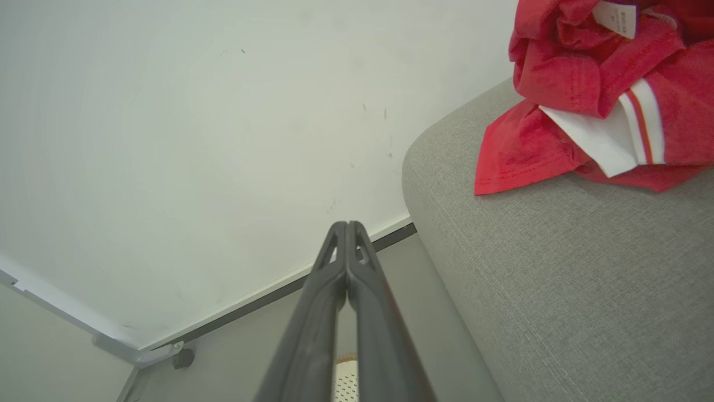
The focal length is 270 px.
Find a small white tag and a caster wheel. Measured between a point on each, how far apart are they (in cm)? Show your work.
Small white tag: at (616, 15), depth ~ 16.7 cm
Caster wheel: at (182, 359), depth ~ 82.0 cm
Offset in the image plane ~ 93.6 cm
Depth offset = 82.0 - 16.7 = 65.3 cm
Straight-line distance = sqrt(offset in the image plane**2 + depth offset**2) = sqrt(93.6**2 + 65.3**2) = 114.1 cm
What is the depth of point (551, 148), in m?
0.219
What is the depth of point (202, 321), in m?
0.871
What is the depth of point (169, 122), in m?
0.550
